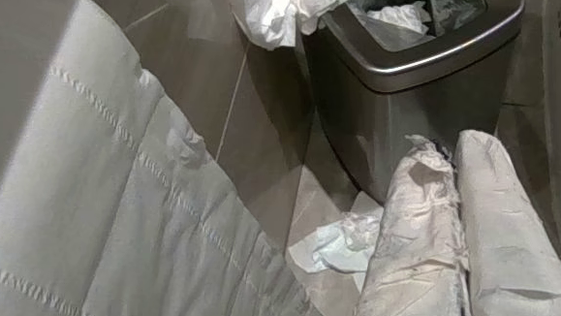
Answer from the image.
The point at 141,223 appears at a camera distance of 21.0 cm.
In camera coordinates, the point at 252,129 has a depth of 63.0 cm.
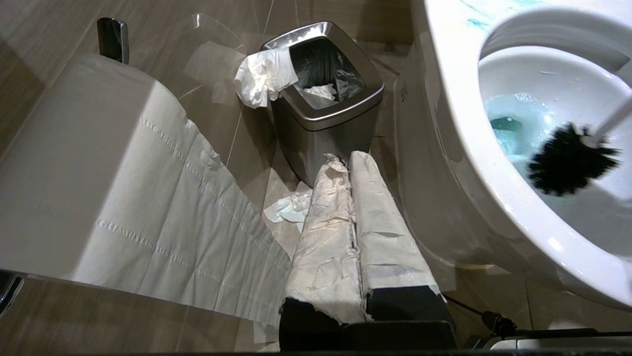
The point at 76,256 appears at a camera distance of 12.9 cm.
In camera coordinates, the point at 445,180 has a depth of 46.7 cm.
